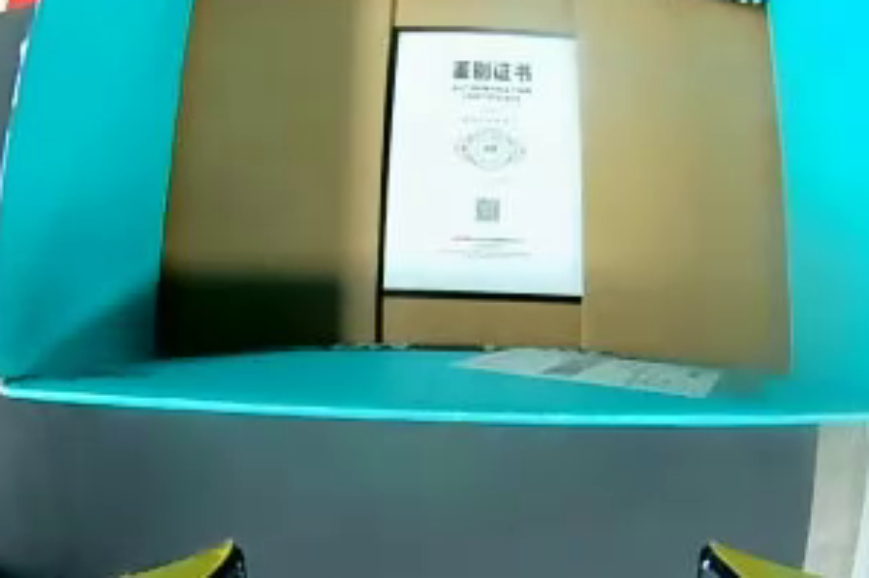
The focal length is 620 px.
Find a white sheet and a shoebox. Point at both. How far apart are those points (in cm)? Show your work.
White sheet: at (483, 164), depth ≈ 34.8 cm
Shoebox: at (97, 149), depth ≈ 25.6 cm
Gap in the image plane ≈ 19.5 cm
Depth gap = 34.8 − 25.6 = 9.2 cm
Total distance = √(gap in the image plane² + depth gap²) = √(19.5² + 9.2²) = 21.6 cm
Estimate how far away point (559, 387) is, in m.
0.23
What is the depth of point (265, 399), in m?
0.20
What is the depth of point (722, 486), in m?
0.35
